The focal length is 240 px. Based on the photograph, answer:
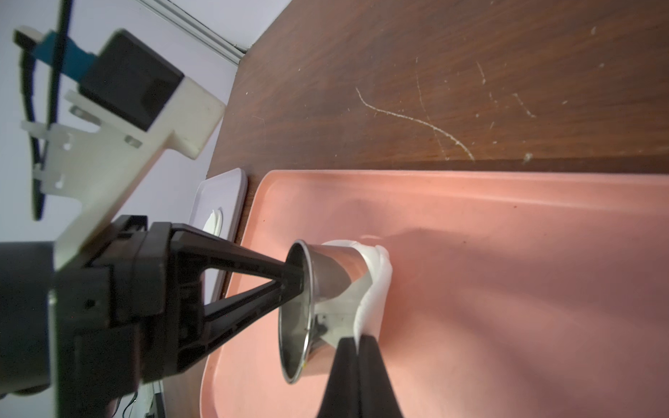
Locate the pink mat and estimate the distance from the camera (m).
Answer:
(512, 294), 0.099 m

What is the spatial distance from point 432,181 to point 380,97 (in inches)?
3.72

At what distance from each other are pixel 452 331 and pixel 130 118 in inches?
6.68

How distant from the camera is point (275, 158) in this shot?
326mm

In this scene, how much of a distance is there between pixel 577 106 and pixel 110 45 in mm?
198

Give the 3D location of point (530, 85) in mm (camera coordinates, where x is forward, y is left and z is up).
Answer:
(118, -98, 58)

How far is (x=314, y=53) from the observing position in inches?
12.57

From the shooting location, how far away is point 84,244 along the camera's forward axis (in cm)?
9.9

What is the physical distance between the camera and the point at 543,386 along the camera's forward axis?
0.277ft

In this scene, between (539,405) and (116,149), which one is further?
(116,149)

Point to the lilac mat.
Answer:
[232, 186]

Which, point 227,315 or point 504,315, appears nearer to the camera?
point 504,315

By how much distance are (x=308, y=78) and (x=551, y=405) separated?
13.39 inches

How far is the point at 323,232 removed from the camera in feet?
0.675

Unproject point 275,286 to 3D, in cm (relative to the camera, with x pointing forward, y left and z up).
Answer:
(15.9, 3.8, -4.8)

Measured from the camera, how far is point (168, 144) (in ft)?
0.380

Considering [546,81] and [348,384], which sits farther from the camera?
[546,81]

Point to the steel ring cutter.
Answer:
(333,271)

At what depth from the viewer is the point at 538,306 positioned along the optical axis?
9.2 centimetres

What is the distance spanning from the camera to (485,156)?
0.124 meters
